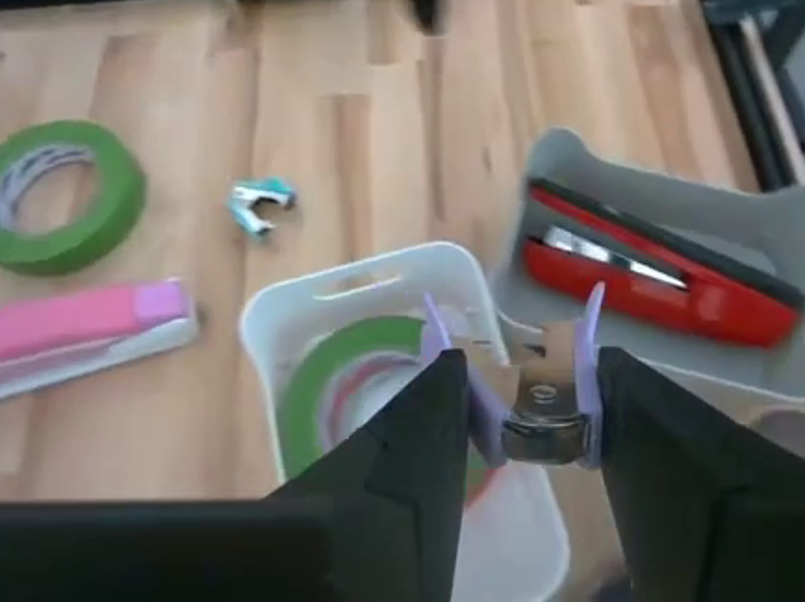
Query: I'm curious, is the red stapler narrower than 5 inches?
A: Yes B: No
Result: A
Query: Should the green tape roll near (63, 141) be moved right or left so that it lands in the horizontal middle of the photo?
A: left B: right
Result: B
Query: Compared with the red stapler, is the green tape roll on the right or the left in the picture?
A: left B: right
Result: A
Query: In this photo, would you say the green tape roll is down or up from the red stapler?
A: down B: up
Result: B
